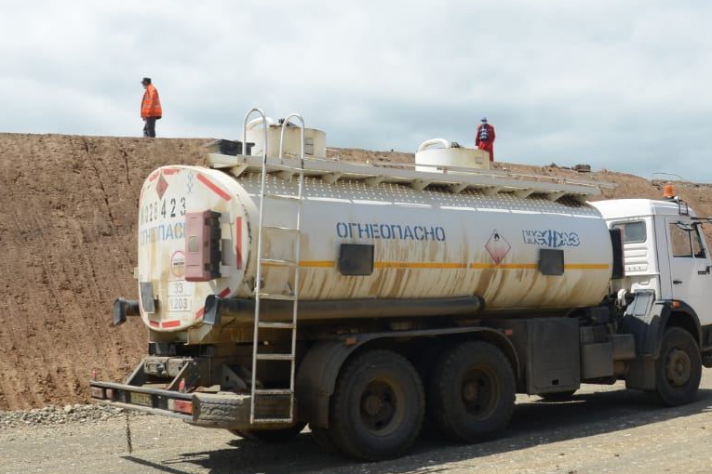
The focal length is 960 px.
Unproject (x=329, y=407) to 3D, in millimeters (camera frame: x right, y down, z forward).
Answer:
(-274, 1777, 10133)

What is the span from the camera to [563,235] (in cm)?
1260

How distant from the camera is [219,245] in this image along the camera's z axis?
33.0 feet

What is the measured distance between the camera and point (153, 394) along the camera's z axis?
1018cm

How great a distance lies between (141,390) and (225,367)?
35.7 inches

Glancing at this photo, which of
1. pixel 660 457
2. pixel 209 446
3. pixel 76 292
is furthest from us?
pixel 76 292

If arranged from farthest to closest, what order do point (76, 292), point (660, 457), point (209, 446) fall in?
1. point (76, 292)
2. point (209, 446)
3. point (660, 457)

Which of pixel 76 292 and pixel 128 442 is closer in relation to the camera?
pixel 128 442

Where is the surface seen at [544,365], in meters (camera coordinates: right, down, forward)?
(2.41, 1.65, 12.26)

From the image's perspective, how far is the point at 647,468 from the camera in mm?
9272

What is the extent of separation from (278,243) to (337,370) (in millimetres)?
1472

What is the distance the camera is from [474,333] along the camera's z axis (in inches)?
456

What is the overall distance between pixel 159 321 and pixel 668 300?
7.43 meters

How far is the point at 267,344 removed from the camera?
1010 centimetres

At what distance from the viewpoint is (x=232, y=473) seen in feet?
33.3

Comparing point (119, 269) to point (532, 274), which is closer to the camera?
point (532, 274)

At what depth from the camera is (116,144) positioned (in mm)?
23616

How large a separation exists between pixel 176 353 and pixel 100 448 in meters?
1.71

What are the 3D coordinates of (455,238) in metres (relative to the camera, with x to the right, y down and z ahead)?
(1.19, 0.02, 11.40)

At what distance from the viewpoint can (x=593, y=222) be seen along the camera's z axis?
13126 mm

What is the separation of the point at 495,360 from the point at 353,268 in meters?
2.37

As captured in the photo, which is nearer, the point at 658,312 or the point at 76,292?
the point at 658,312

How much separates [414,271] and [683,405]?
5.37 m
